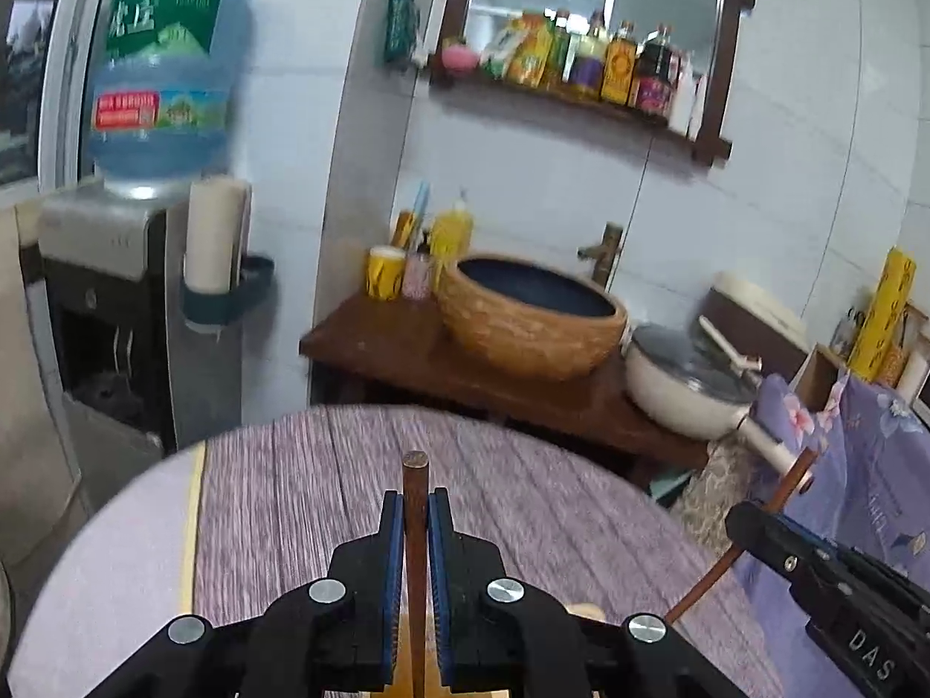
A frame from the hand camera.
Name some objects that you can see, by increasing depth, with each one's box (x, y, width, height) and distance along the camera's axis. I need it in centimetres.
paper towel roll: [184, 176, 66, 118]; 58.7 cm
water dispenser: [39, 180, 203, 328]; 70.1 cm
yellow cup: [366, 246, 40, 55]; 101.3 cm

